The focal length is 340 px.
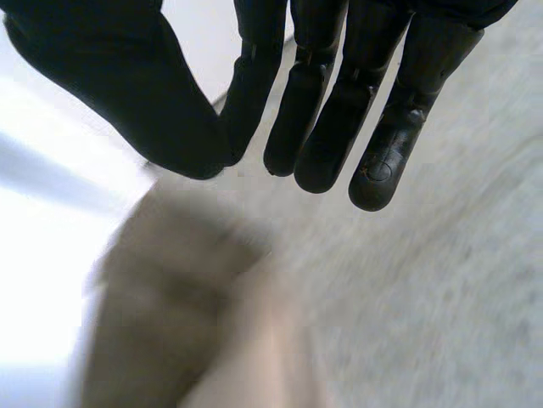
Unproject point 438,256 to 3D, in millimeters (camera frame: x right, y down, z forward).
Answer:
(290, 94, 568)

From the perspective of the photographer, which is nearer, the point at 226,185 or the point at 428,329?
the point at 428,329

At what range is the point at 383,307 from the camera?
1.883ft

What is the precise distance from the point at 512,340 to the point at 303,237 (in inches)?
14.49

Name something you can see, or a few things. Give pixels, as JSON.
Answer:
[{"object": "shorts", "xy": [187, 290]}]

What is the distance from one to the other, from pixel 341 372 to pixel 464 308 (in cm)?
22.7

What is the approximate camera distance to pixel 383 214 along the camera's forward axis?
2.052 feet

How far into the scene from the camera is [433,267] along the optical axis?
1.853ft

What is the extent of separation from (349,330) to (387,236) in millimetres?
179

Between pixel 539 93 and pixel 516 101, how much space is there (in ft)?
0.119

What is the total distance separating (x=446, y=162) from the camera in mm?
611

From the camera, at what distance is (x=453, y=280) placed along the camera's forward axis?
54.7 centimetres

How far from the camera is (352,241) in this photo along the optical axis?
2.068ft

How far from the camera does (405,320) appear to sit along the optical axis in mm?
556

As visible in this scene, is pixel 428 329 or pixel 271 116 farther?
pixel 271 116

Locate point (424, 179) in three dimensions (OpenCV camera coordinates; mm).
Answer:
(289, -40, 616)

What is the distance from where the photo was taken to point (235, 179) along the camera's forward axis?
77.6cm

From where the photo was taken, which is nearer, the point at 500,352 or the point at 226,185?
the point at 500,352
